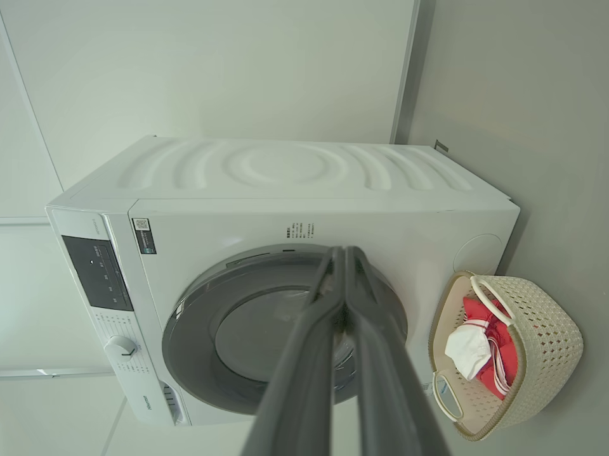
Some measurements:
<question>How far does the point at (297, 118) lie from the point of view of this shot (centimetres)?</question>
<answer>108.0 centimetres</answer>
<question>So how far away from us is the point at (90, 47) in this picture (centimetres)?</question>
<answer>94.9 centimetres</answer>
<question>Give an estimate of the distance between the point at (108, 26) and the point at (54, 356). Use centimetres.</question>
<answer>136.6 centimetres</answer>
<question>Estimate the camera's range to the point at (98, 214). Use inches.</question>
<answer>20.4 inches</answer>
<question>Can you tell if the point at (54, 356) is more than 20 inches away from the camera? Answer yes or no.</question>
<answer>Yes</answer>
